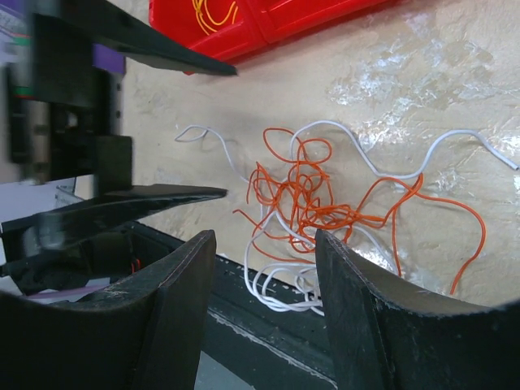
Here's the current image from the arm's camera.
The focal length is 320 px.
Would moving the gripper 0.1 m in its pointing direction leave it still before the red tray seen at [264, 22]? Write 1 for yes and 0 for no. 1
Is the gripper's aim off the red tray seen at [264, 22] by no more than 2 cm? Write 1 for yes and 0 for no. 1
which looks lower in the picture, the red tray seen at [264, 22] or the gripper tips the gripper tips
